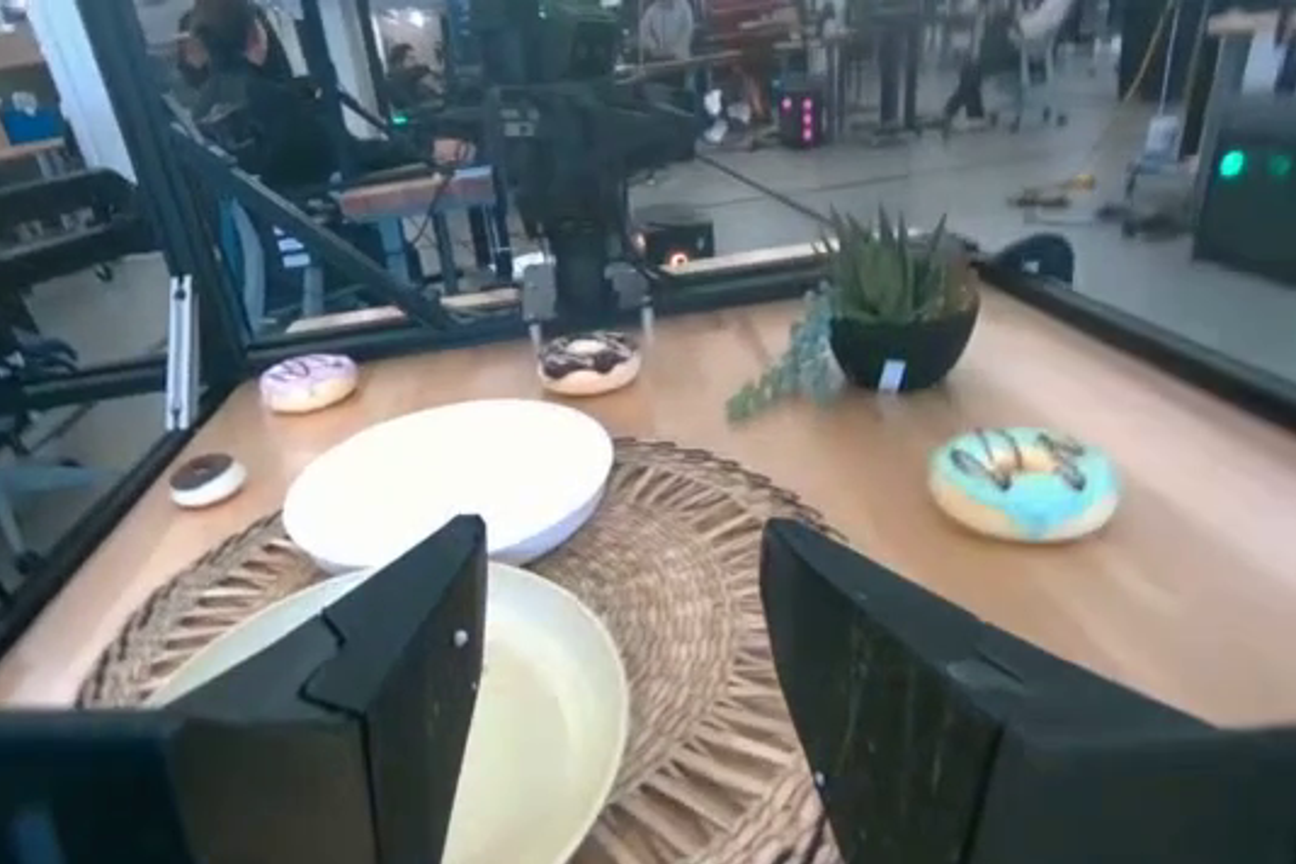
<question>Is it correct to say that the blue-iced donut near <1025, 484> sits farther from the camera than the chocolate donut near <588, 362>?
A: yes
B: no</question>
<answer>B</answer>
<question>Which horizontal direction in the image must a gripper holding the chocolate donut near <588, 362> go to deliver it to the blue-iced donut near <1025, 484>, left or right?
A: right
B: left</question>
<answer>A</answer>
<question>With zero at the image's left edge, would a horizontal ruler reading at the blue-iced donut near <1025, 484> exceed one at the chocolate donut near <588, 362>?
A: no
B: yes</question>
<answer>B</answer>
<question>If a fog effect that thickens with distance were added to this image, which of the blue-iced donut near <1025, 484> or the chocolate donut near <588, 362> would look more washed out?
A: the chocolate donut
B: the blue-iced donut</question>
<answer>A</answer>
